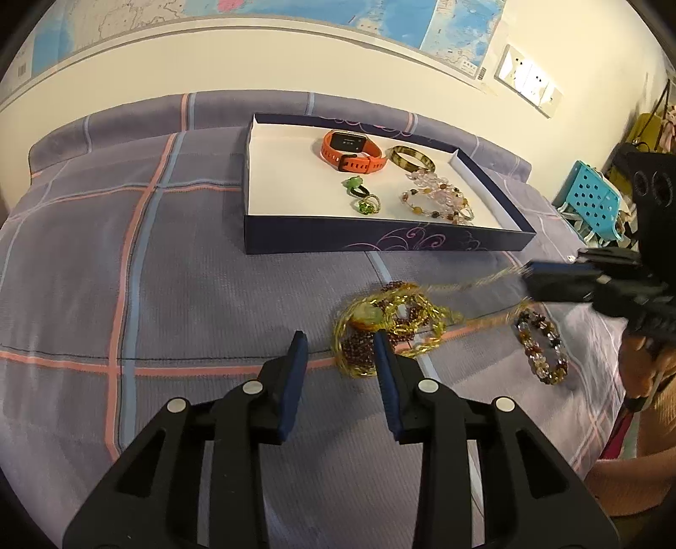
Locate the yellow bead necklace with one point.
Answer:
(397, 315)

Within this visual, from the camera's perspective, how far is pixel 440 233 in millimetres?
186

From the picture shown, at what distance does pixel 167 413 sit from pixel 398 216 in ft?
0.705

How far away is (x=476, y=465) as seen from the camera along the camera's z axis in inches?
3.98

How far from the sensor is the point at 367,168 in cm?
24.5

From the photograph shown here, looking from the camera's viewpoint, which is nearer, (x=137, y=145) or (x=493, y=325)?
(x=493, y=325)

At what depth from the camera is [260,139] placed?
24.9cm

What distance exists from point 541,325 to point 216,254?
10.56 inches

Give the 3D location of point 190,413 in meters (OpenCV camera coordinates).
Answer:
(-0.046, 0.043, 0.061)

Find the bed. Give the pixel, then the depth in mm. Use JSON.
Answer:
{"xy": [169, 253], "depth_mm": 139}

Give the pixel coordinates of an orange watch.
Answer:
(353, 152)

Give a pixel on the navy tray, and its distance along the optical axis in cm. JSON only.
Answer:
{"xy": [380, 243], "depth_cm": 18.1}

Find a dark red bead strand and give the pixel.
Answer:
(359, 346)

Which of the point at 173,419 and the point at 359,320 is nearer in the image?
the point at 173,419

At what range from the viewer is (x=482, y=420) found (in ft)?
0.207

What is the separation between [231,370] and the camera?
4.36 inches

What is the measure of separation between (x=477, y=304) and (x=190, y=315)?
19.5 centimetres

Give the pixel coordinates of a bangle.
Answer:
(411, 158)

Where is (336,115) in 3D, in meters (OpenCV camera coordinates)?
(-0.005, -0.222, 0.319)

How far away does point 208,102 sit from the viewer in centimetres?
24.9

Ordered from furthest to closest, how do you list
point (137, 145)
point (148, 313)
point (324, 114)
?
point (324, 114)
point (137, 145)
point (148, 313)

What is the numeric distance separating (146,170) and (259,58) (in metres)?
0.208

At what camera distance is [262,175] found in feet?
0.683
